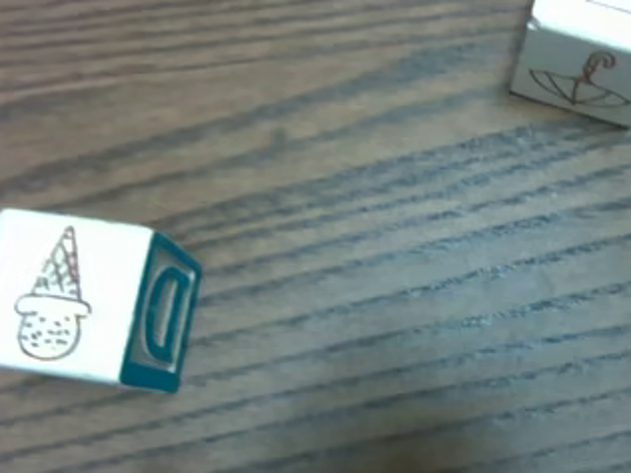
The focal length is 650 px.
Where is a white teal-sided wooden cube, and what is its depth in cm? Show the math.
Position in the image: (78, 302)
Opposite edges: (72, 376), (95, 220)
Apparent size = sqrt((95 - 72)**2 + (376 - 220)**2) = 158 px
True size ~ 2.9 cm
Distance = focal length * true size / apparent size = 650 * 2.9 / 158 = 11.9 cm
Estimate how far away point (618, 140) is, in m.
0.15
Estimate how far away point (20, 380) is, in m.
0.15
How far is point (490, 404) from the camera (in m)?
0.14
